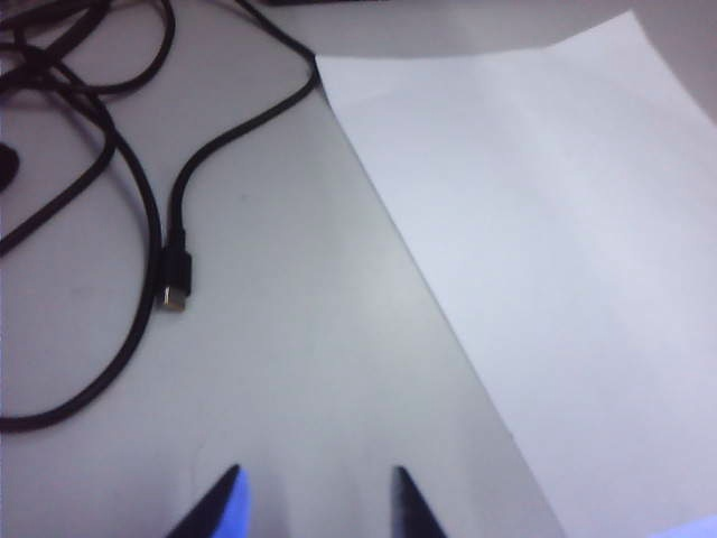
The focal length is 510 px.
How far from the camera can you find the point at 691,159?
267 mm

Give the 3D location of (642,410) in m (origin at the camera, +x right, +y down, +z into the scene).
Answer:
(0.094, 0.048, 0.175)

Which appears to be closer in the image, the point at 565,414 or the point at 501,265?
the point at 565,414

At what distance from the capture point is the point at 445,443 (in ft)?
0.53

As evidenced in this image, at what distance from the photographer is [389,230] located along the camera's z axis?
210 mm

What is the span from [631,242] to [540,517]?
0.425ft

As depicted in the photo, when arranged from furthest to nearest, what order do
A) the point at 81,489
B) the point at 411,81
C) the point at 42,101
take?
the point at 411,81 > the point at 42,101 > the point at 81,489

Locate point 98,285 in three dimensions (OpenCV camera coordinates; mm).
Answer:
(-93, 5, 176)

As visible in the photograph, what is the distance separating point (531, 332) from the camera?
189mm

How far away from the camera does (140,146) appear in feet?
0.72

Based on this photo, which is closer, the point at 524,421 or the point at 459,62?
the point at 524,421

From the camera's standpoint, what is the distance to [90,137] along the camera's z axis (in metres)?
0.22

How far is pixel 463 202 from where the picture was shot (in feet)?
0.74

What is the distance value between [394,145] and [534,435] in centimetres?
14.3

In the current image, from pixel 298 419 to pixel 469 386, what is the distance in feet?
0.19

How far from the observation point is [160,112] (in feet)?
0.76

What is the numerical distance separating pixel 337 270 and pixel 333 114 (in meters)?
0.10

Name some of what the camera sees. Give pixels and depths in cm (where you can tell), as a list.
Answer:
- black cable [168, 270]
- wrinkled paper [537, 247]: 21.5 cm
